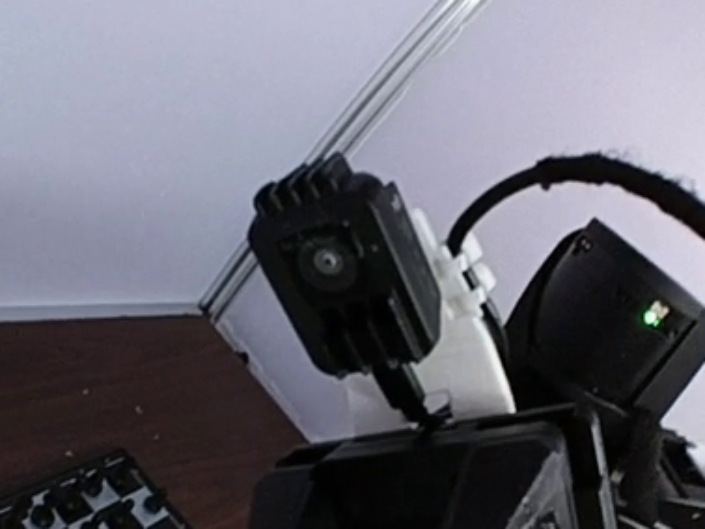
If I'm looking through this camera, how far away is the spot at pixel x=685, y=205, in centimeters?

Close to 11.7 centimetres.

Tell me the distance from the viewpoint to the spot at pixel x=155, y=45. Answer in centimeters.

I'd say 52.3 centimetres.

Distance between the spot at pixel x=441, y=412 and the spot at pixel x=8, y=101 please
Answer in centimeters.

~44.3 centimetres

Find the depth of the spot at pixel x=441, y=412. Answer in centimeters.

I'd say 18.0 centimetres.

